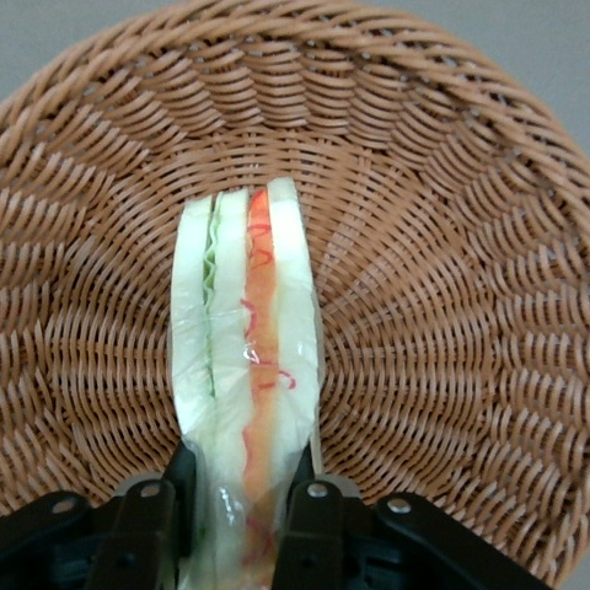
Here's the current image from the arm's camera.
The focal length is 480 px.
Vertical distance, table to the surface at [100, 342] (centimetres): 1.5
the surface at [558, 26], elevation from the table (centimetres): 0.0
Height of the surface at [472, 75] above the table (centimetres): 5.7
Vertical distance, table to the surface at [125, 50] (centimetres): 5.9
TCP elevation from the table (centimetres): 8.3
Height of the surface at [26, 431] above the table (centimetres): 2.4
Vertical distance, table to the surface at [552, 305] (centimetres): 4.0
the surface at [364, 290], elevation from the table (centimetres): 1.7
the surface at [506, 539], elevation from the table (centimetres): 4.3
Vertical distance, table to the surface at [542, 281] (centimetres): 3.8
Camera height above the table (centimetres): 23.7
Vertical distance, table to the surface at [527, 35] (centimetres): 0.0
